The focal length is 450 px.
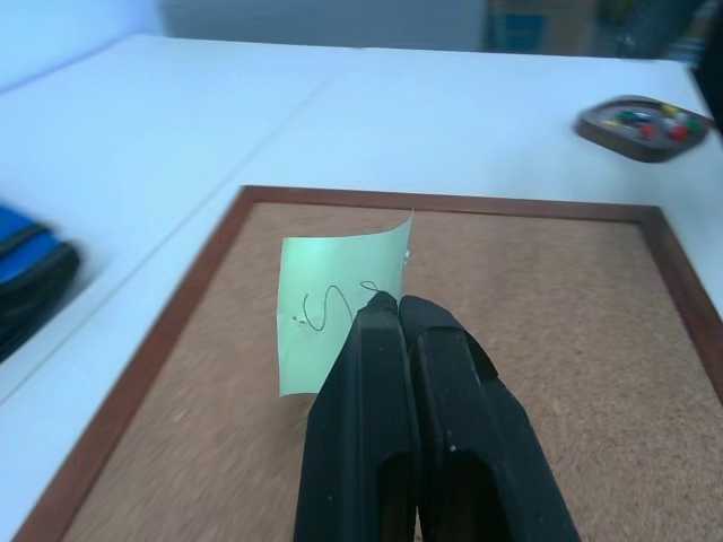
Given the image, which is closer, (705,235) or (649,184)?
(705,235)

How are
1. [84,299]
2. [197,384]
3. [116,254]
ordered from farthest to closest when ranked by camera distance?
[116,254] → [84,299] → [197,384]

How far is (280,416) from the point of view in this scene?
0.200 metres

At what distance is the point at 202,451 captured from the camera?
0.622 ft

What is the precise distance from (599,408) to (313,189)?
9.23 inches

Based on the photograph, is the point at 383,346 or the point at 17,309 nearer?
the point at 383,346

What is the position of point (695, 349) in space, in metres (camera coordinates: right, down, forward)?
(0.163, 0.037, 0.215)

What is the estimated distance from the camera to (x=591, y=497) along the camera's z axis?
0.169m

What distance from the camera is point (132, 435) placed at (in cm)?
19.7

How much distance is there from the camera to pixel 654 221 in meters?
0.286

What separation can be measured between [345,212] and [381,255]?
0.192 meters

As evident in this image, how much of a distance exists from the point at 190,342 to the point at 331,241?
0.138m

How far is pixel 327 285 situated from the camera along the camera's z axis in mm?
129

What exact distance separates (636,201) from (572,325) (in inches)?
6.27

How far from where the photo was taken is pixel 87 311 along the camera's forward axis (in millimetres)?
276

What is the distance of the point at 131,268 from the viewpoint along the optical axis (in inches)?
11.99

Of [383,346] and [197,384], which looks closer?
[383,346]

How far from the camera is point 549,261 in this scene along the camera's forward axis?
0.872ft

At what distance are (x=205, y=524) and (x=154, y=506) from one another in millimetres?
23

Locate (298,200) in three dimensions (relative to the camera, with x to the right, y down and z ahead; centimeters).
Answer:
(-4.5, -5.4, 32.8)

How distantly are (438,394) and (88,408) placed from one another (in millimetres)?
225

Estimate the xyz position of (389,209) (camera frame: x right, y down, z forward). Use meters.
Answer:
(0.020, -0.045, 0.315)

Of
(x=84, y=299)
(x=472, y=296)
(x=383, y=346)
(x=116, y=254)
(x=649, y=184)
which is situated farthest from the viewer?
(x=649, y=184)
